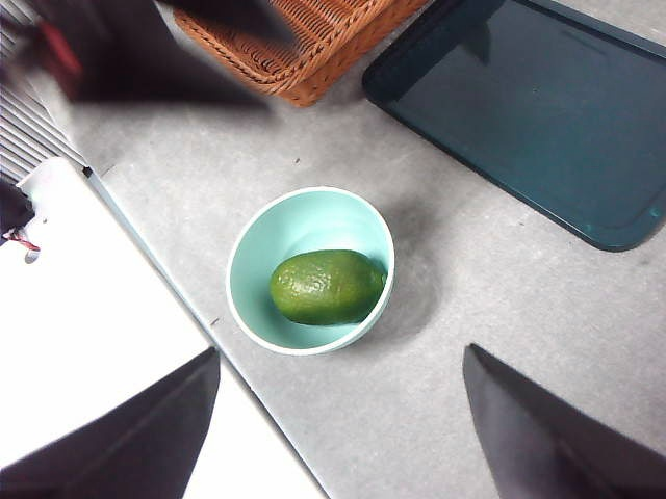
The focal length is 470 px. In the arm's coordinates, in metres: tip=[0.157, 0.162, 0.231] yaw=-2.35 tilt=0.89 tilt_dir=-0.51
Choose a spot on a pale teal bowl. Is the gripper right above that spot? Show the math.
Pale teal bowl: pixel (261, 261)
Going straight down, the gripper lands at: (442, 439)
Error right in the picture: about -0.118 m
Error up in the picture: about 0.121 m
Picture right, in the arm's axes = (cos(yaw), sin(yaw)) = (cos(-2.35), sin(-2.35)) = (-0.703, -0.711)
Picture up, in the arm's axes = (-sin(yaw), cos(yaw)) = (0.711, -0.703)
Move = error right * picture right + error up * picture up = -0.118 * (-0.703, -0.711) + 0.121 * (0.711, -0.703) = (0.169, -0.001) m
Goal = tip + move = (0.157, 0.162) + (0.169, -0.001) = (0.326, 0.161) m
Distance to move = sqrt(0.169^2 + (-0.001)^2) = 0.169 m
Lined up (within 0.02 m)? 0.169 >= 0.02, so no
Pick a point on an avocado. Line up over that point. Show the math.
Avocado: pixel (328, 288)
Going straight down, the gripper lands at: (442, 439)
Error right in the picture: about -0.060 m
Error up in the picture: about 0.087 m
Picture right, in the arm's axes = (cos(yaw), sin(yaw)) = (cos(-2.35), sin(-2.35)) = (-0.703, -0.711)
Picture up, in the arm's axes = (-sin(yaw), cos(yaw)) = (0.711, -0.703)
Move = error right * picture right + error up * picture up = -0.060 * (-0.703, -0.711) + 0.087 * (0.711, -0.703) = (0.104, -0.019) m
Goal = tip + move = (0.157, 0.162) + (0.104, -0.019) = (0.261, 0.143) m
Distance to move = sqrt(0.104^2 + (-0.019)^2) = 0.106 m
Lined up already (within 0.02 m)? 0.106 >= 0.02, so no
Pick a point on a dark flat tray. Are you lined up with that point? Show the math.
Dark flat tray: pixel (541, 115)
Going straight down, the gripper lands at: (442, 439)
Error right in the picture: about 0.098 m
Error up in the picture: about 0.232 m
Picture right, in the arm's axes = (cos(yaw), sin(yaw)) = (cos(-2.35), sin(-2.35)) = (-0.703, -0.711)
Picture up, in the arm's axes = (-sin(yaw), cos(yaw)) = (0.711, -0.703)
Move = error right * picture right + error up * picture up = 0.098 * (-0.703, -0.711) + 0.232 * (0.711, -0.703) = (0.096, -0.233) m
Goal = tip + move = (0.157, 0.162) + (0.096, -0.233) = (0.253, -0.071) m
Distance to move = sqrt(0.096^2 + (-0.233)^2) = 0.252 m
Lined up (within 0.02 m)? 0.252 >= 0.02, so no
